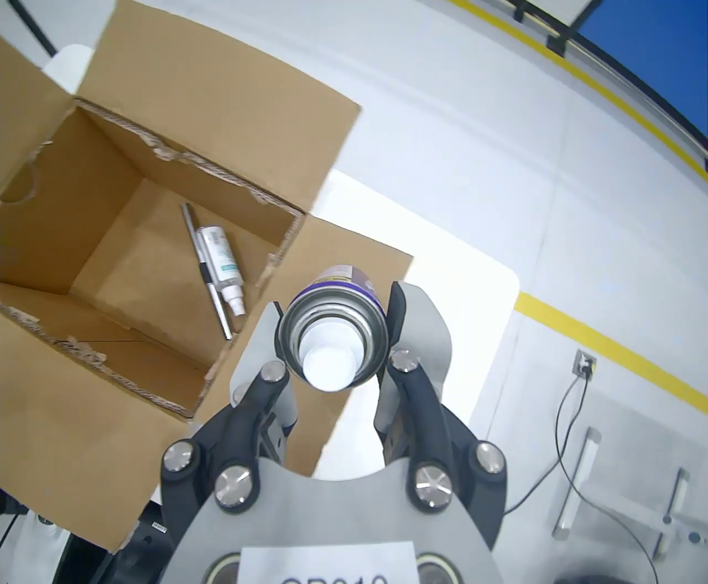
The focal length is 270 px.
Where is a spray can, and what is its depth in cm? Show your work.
Location: (332, 317)
Endpoints: (294, 373), (376, 296)
Apparent size = √((376 − 294)² + (373 − 296)²) = 112 px
Physical size ≈ 4.2 cm
Depth = focal length × physical size ÷ apparent size = 270 × 4.2 ÷ 112 = 10.1 cm
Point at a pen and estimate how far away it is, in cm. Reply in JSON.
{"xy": [213, 288], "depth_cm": 39.5}
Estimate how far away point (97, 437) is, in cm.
22.1
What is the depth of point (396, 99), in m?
1.24
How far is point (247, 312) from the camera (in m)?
0.41
